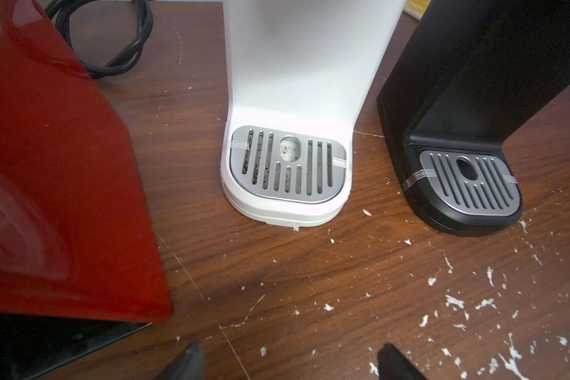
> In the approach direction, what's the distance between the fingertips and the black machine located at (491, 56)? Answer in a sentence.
Depth-wise, along the approach, the black machine located at (491, 56) lies in front of the fingers by 0.140 m.
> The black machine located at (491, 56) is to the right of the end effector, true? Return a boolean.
true
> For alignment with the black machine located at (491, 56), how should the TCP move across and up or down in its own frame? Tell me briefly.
Shift 0.154 m right and 0.109 m up.
